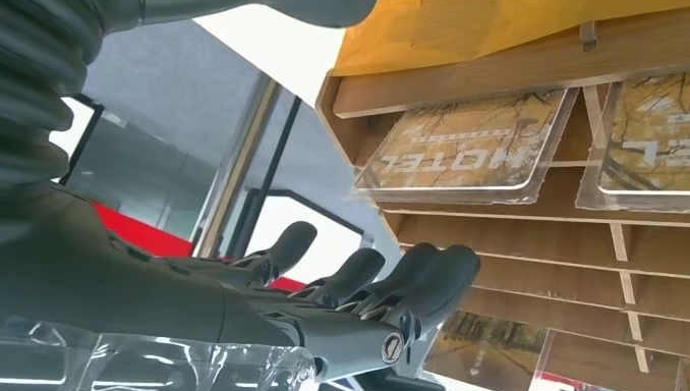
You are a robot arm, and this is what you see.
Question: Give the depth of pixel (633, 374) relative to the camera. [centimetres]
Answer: 17.7 centimetres.

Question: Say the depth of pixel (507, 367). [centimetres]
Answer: 18.6 centimetres.

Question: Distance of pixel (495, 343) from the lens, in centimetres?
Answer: 19.6 centimetres.

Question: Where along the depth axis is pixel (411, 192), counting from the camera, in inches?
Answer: 4.2 inches.

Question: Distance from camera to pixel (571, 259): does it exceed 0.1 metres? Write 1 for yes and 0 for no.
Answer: 1

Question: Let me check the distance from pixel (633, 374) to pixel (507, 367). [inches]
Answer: 1.9 inches.

